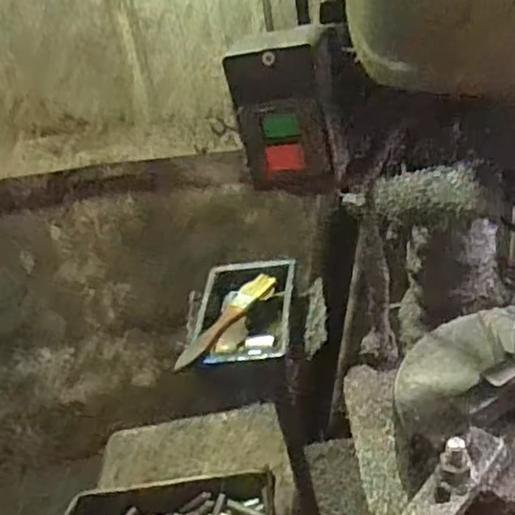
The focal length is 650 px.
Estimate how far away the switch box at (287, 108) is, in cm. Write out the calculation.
Opposite edges: (301, 25), (301, 192)
Physical span parallel to the image plane ~ 10.2 cm
Span in pixels = 192 - 25 = 167 px
Distance from the camera = focal length * physical span / span in pixels = 650 * 10.2 / 167 = 39.7 cm
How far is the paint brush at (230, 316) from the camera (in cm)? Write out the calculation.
Opposite edges: (173, 368), (276, 278)
Physical span parallel to the image plane ~ 13.8 cm
Span in pixels = sqrt((276 - 173)**2 + (368 - 278)**2) = 137 px
Distance from the camera = focal length * physical span / span in pixels = 650 * 13.8 / 137 = 65.5 cm
